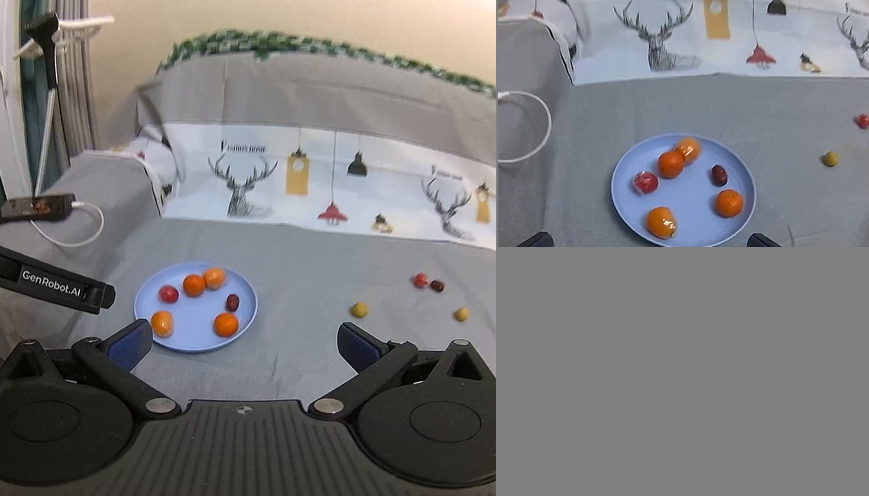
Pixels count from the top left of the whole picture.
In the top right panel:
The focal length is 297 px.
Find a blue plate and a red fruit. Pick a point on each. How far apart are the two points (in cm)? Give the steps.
Blue plate: pixel (737, 221), depth ≈ 37.3 cm
Red fruit: pixel (646, 182), depth ≈ 39.7 cm
Difference in the image plane ≈ 12.9 cm
Depth difference = 39.7 - 37.3 = 2.4 cm
Straight-line distance = √(difference in the image plane² + depth difference²) = √(12.9² + 2.4²) = 13.1 cm
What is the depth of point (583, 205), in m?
0.399
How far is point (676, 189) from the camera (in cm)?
41.4
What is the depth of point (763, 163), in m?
0.450
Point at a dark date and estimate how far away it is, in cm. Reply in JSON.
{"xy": [718, 175], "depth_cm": 41.6}
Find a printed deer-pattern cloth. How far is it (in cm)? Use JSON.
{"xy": [741, 30], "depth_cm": 65.6}
